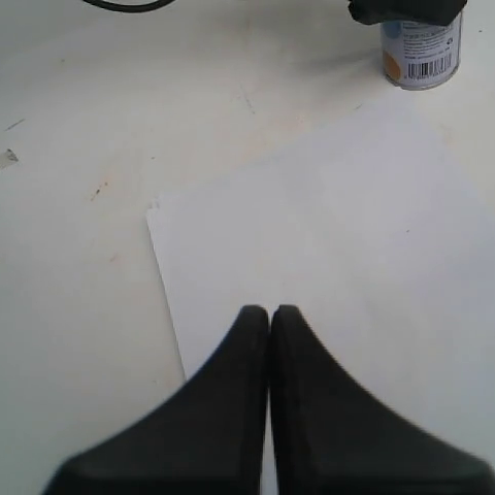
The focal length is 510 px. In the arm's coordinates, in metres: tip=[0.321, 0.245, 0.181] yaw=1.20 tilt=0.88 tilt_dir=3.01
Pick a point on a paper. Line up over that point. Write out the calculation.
Paper: at (358, 226)
Spot straight below the gripper: (353, 446)
Error right in the picture ≈ 0.014 m
Error up in the picture ≈ 0.141 m
Picture right, in the arm's axes = (cos(yaw), sin(yaw)) = (cos(1.20), sin(1.20)) = (0.362, 0.932)
Picture up, in the arm's axes = (-sin(yaw), cos(yaw)) = (-0.932, 0.362)
Move = error right × picture right + error up × picture up = 0.014 × (0.362, 0.932) + 0.141 × (-0.932, 0.362) = (-0.126, 0.064) m
Goal = tip + move = (0.321, 0.245) + (-0.126, 0.064) = (0.195, 0.309) m
Distance to move = √((-0.126)² + 0.064²) = 0.141 m
Lined up to begin with (within 0.02 m)? 0.141 ≥ 0.02, so no
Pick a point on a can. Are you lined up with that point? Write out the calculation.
Can: at (420, 52)
Spot straight below the gripper: (353, 446)
Error right in the picture ≈ 0.072 m
Error up in the picture ≈ 0.263 m
Picture right, in the arm's axes = (cos(yaw), sin(yaw)) = (cos(1.20), sin(1.20)) = (0.362, 0.932)
Picture up, in the arm's axes = (-sin(yaw), cos(yaw)) = (-0.932, 0.362)
Move = error right × picture right + error up × picture up = 0.072 × (0.362, 0.932) + 0.263 × (-0.932, 0.362) = (-0.219, 0.162) m
Goal = tip + move = (0.321, 0.245) + (-0.219, 0.162) = (0.102, 0.407) m
Distance to move = √((-0.219)² + 0.162²) = 0.272 m
Lined up (within 0.02 m)? 0.272 ≥ 0.02, so no
